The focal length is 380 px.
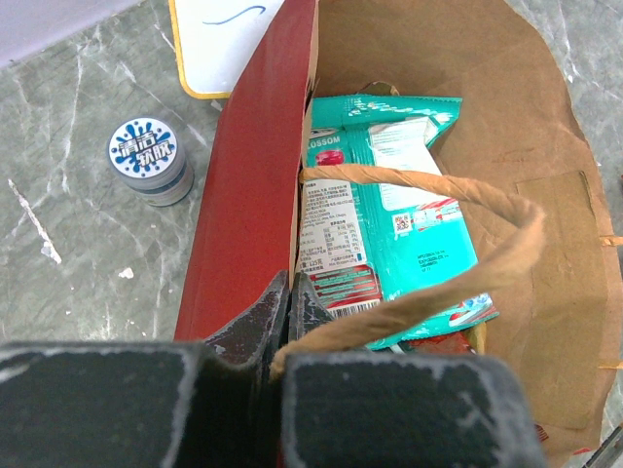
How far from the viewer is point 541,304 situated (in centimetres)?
22.5

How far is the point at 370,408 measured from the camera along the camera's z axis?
32mm

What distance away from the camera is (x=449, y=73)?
23.3 centimetres

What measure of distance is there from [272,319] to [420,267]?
0.558 ft

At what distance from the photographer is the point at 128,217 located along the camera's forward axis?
389mm

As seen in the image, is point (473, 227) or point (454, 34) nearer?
point (454, 34)

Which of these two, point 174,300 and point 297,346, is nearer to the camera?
point 297,346

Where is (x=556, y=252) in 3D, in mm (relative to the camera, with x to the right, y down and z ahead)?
(143, 9, 219)

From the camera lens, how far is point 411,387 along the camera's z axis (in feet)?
0.108

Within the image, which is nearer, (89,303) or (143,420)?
(143,420)

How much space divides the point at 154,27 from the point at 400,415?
0.525 meters

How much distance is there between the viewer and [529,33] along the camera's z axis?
0.635ft

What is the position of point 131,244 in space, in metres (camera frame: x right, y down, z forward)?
(-0.181, 0.008, 0.384)

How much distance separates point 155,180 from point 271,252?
0.746 feet

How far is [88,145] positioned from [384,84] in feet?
1.055

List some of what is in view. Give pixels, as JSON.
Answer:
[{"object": "paper bag", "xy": [248, 195]}]

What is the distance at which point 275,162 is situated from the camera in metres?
0.162

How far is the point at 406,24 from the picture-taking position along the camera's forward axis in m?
0.209
